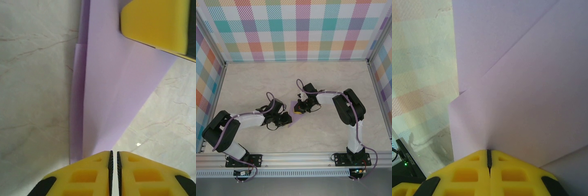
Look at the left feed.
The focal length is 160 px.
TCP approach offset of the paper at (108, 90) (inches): 1.1
